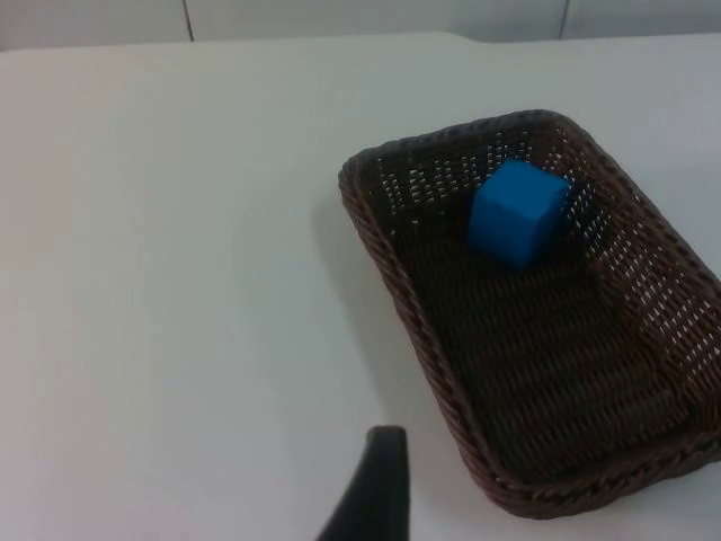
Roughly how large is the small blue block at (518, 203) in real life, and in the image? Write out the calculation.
Physical size ≈ 6.9 cm
Edge pixels: (494, 255), (536, 167)
Size in the image = sqrt((536 - 494)^2 + (255 - 167)^2) = 98 px
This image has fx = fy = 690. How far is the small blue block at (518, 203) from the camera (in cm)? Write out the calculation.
Distance = focal length * physical size / size in the image = 690 * 6.9 / 98 = 48.6 cm
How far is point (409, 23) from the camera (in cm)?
74.0
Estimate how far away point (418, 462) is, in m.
0.424
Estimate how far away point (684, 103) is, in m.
0.669
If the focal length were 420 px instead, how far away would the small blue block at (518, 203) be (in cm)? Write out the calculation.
Distance = focal length * physical size / size in the image = 420 * 6.9 / 98 = 29.6 cm
